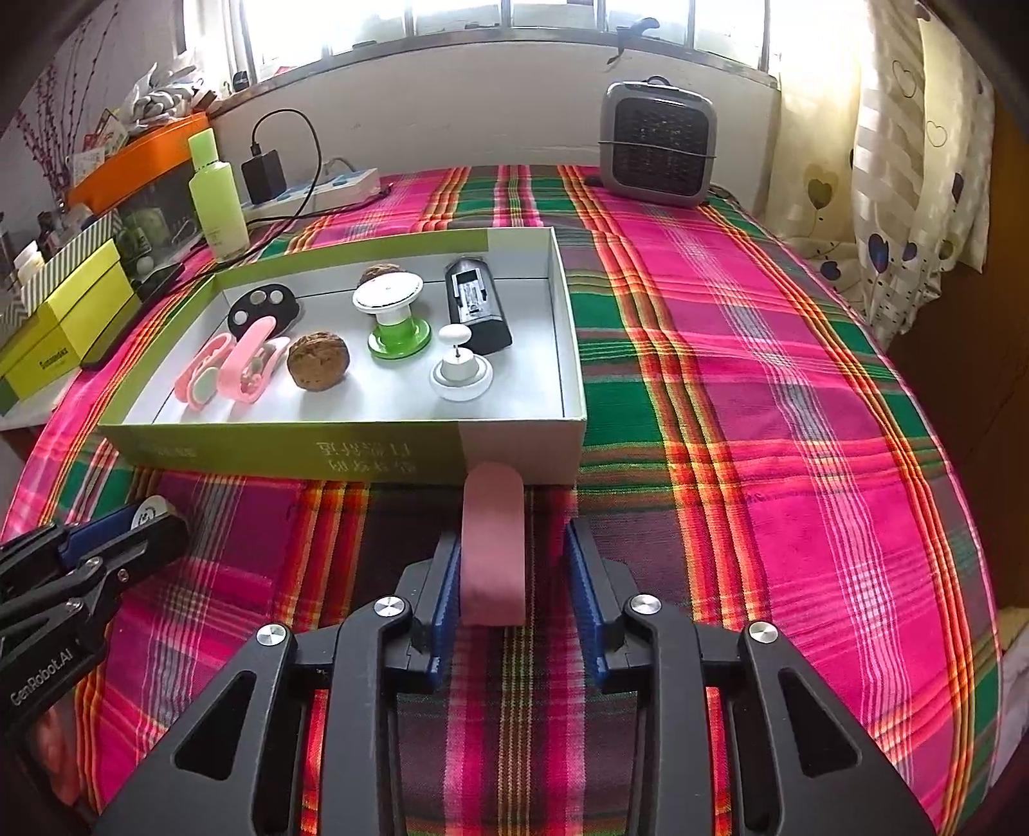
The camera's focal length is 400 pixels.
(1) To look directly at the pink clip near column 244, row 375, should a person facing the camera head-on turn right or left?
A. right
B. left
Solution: A
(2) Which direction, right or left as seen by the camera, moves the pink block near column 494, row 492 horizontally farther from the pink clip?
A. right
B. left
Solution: A
